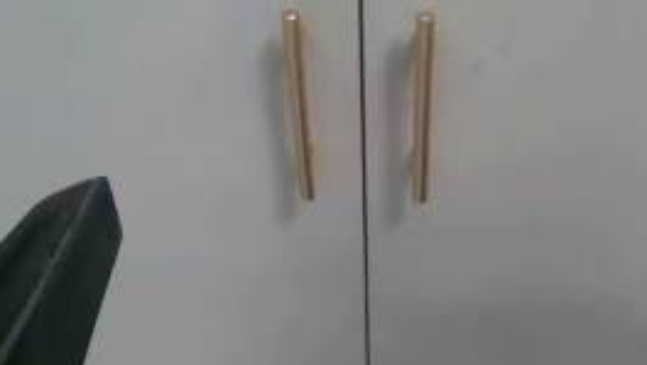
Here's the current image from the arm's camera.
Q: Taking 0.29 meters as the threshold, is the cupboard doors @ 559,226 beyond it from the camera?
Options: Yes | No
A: Yes
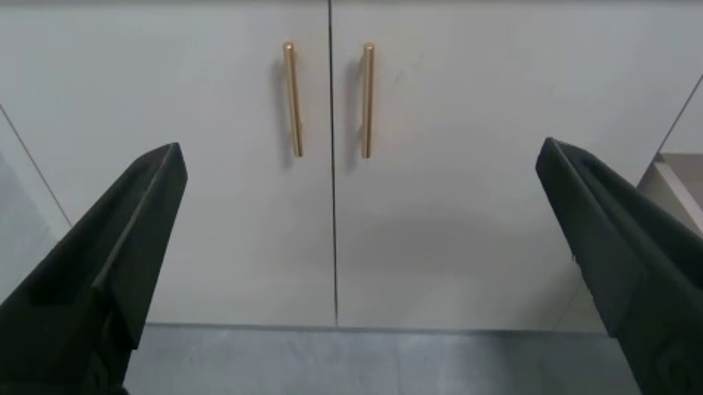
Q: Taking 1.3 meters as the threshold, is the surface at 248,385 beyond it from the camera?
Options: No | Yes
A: No
